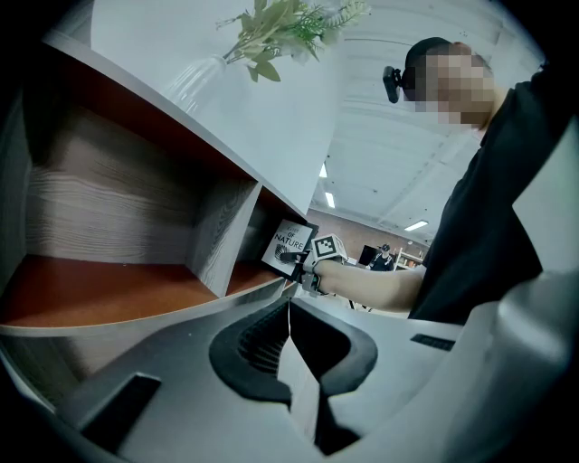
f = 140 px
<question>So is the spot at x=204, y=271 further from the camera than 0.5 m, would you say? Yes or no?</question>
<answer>No.</answer>
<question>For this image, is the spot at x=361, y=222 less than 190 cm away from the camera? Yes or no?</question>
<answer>No.</answer>
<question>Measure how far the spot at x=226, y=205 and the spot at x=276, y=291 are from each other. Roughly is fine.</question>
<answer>I'd say 39 cm.</answer>
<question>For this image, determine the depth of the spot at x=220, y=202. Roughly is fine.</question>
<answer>Maybe 23 cm.</answer>
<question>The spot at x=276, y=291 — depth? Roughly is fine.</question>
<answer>Roughly 49 cm from the viewpoint.</answer>
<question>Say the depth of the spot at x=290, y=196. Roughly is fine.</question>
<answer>59 cm from the camera.</answer>
